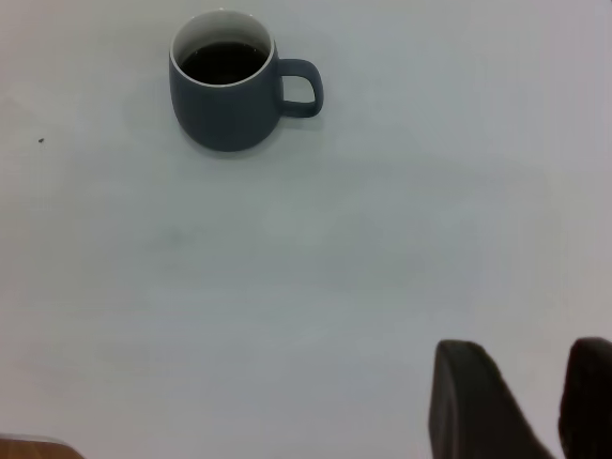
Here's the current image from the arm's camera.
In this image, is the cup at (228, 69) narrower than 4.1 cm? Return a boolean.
false
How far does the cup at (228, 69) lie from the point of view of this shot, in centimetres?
~55.5 cm
